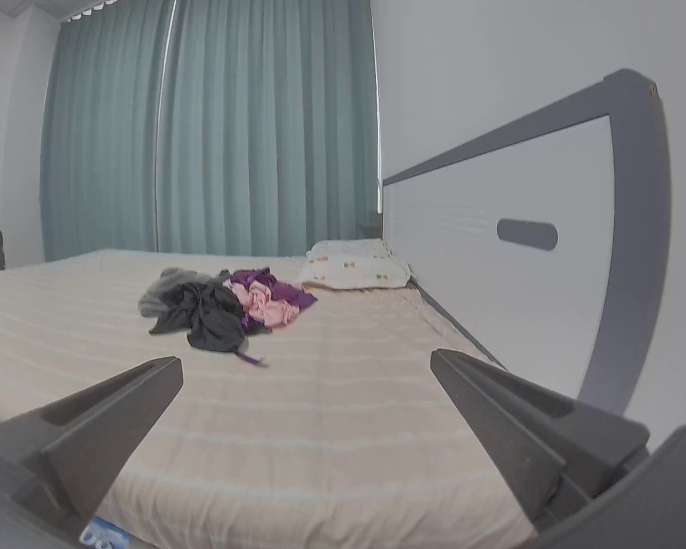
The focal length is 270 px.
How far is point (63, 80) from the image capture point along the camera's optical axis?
54.74 inches

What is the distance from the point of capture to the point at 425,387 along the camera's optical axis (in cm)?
48.0

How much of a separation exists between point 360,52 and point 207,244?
73.90 inches

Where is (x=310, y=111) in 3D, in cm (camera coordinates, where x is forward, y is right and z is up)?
(171.4, -20.8, 114.7)

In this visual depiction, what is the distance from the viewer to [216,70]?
1563 mm

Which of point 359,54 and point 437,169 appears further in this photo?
point 359,54

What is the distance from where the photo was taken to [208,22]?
1439 millimetres

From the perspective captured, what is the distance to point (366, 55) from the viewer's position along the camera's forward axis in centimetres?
162.4

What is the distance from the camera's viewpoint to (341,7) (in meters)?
1.50

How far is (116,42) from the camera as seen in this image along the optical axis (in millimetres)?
1372

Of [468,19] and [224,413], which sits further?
[468,19]

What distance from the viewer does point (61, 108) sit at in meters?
1.47

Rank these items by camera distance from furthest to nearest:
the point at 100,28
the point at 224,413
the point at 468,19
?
1. the point at 100,28
2. the point at 468,19
3. the point at 224,413

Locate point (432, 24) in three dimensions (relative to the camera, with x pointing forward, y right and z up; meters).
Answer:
(0.625, 0.318, 0.754)

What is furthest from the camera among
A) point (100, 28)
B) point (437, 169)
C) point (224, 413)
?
point (100, 28)

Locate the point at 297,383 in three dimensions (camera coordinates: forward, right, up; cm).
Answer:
(48.5, -7.7, -19.8)

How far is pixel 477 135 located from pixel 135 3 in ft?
10.41

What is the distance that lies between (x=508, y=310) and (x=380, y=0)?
1.89 m

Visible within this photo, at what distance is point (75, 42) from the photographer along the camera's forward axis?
1.29 metres

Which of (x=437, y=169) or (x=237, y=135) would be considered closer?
(x=437, y=169)

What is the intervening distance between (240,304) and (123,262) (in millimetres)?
1069

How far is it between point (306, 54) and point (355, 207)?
4.004 ft

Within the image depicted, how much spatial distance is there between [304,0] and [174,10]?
1.19 meters
